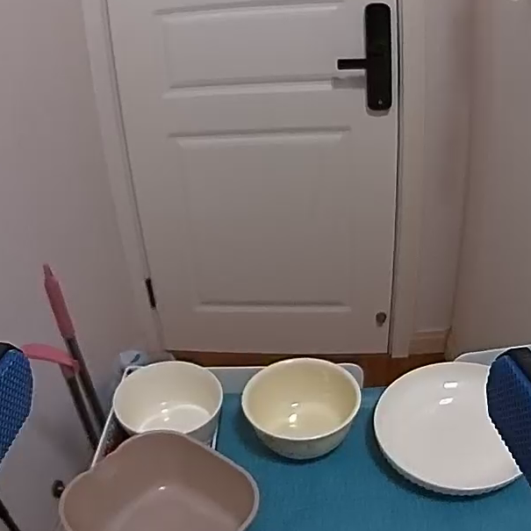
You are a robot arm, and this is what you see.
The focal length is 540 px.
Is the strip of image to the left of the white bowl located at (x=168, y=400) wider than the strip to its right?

No

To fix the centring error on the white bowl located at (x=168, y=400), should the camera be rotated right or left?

Left

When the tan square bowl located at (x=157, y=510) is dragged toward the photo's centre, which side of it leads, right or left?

Right

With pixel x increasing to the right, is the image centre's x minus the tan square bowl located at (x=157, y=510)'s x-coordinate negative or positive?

Positive

